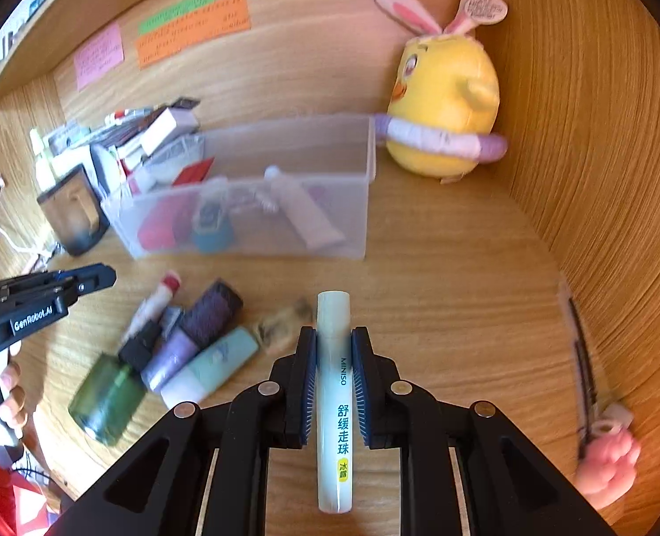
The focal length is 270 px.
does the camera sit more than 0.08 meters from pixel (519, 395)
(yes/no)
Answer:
Yes.
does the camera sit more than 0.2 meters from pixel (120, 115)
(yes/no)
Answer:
Yes.
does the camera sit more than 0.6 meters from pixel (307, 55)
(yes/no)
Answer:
No.
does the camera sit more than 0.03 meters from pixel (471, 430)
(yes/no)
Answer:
Yes.
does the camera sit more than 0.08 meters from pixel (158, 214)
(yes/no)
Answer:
Yes.
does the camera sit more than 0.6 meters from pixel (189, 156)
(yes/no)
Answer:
No.
